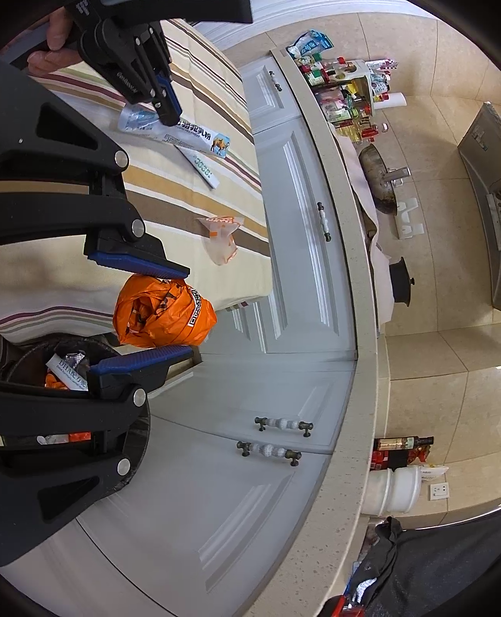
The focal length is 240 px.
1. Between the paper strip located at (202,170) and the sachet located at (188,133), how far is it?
about 8.0cm
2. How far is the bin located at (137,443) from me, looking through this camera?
about 34.5cm
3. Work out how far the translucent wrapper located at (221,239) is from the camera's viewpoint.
about 27.0cm
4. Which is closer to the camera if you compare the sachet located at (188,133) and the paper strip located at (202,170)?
the sachet
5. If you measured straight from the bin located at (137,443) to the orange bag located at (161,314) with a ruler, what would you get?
about 36.8cm
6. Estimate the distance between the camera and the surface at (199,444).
about 42.0cm
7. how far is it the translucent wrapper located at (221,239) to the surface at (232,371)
about 60.8cm
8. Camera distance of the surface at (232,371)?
about 80.4cm
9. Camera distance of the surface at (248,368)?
about 80.7cm
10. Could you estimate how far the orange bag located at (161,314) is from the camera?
about 10.5cm
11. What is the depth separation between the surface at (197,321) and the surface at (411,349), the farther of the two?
about 70.8cm
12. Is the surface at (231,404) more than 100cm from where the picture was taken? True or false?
false
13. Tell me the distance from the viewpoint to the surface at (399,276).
about 75.1cm
